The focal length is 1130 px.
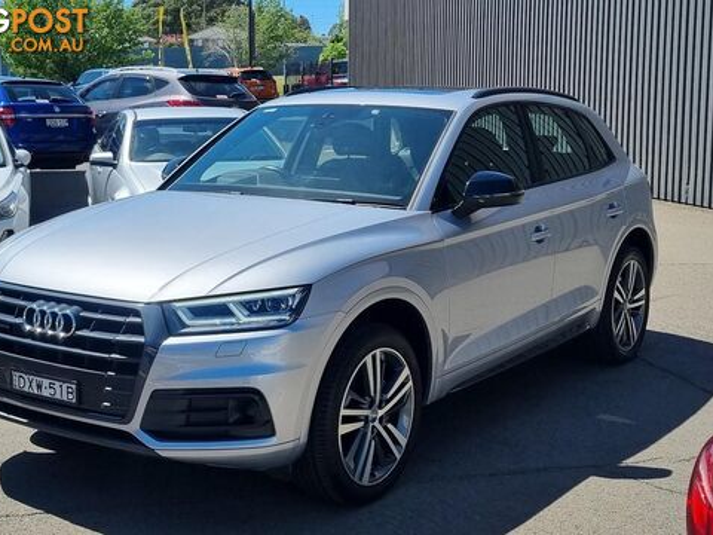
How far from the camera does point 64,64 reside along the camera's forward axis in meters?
45.2

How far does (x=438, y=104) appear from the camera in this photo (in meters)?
5.83

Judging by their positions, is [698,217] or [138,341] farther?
[698,217]

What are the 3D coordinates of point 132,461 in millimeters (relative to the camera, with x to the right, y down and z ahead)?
(-1039, 901, 5231)

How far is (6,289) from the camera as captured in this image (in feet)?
15.0

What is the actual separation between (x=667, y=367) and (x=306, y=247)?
3.46m

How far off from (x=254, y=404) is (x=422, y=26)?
2044cm

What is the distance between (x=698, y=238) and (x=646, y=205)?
5383 millimetres

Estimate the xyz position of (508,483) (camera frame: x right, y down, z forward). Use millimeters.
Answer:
(677, 961, 5038)

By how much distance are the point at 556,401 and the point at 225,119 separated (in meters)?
6.45

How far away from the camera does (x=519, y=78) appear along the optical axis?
1937 cm

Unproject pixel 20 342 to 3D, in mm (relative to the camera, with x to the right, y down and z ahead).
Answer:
(-1336, 298, 4463)

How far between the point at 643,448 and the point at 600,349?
57.2 inches

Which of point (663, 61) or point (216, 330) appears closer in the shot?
point (216, 330)

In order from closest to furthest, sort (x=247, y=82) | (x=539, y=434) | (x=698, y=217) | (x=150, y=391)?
(x=150, y=391) → (x=539, y=434) → (x=698, y=217) → (x=247, y=82)

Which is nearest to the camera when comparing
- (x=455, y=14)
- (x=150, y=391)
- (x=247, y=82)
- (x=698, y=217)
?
(x=150, y=391)

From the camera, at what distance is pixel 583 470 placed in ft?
17.2

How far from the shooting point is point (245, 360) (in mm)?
4157

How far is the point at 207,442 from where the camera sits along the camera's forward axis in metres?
4.22

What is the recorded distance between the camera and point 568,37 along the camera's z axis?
1746 cm

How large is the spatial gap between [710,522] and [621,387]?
4651 millimetres

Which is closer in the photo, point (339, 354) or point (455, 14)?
point (339, 354)

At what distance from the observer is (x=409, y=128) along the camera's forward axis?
5.69 metres
